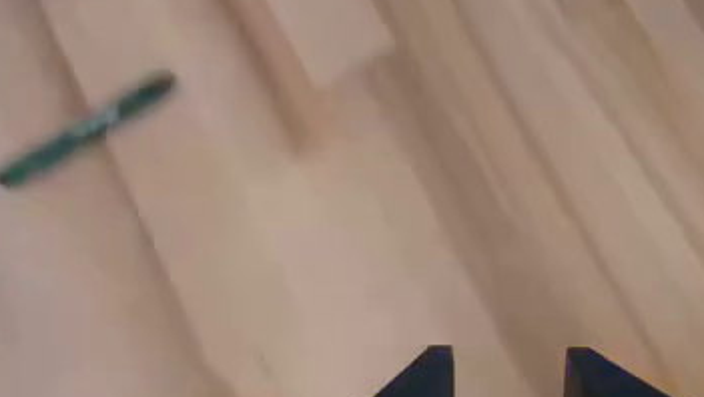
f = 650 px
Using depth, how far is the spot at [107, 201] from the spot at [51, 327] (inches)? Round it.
2 in
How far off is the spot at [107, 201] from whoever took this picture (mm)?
305 mm
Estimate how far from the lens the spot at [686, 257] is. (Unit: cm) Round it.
25 cm
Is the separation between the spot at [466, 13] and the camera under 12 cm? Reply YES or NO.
NO
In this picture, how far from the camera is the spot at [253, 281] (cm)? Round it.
28 cm
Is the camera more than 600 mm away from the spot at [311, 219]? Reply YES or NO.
NO
